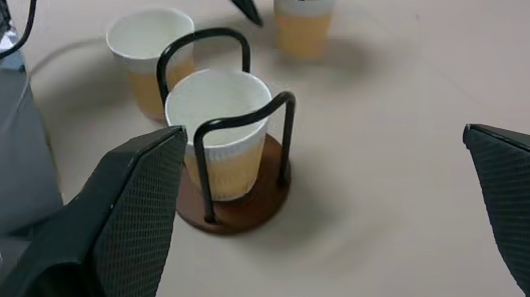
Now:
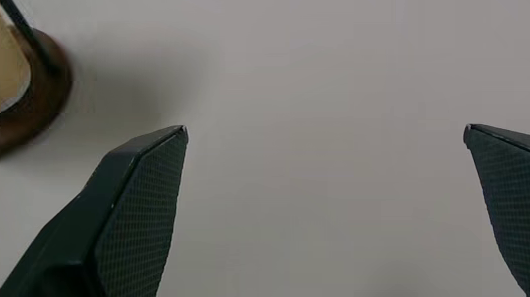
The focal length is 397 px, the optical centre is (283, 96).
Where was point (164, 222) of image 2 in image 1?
on the gripper
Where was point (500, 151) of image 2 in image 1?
on the gripper
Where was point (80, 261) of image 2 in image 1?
on the gripper
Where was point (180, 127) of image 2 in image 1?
on the gripper
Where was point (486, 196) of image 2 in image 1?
on the gripper
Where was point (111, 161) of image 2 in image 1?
on the gripper
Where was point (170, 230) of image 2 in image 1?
on the gripper
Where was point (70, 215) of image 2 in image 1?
on the gripper
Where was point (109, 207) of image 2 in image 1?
on the gripper
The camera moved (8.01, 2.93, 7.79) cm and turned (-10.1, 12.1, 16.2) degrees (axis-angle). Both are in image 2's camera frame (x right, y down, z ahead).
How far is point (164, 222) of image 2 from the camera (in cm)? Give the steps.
In image 1: it moves with the camera, so can't triangulate
Depth by eye: about 8.5 cm
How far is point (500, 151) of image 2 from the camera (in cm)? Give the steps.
In image 1: it moves with the camera, so can't triangulate
Depth by eye: about 8.7 cm
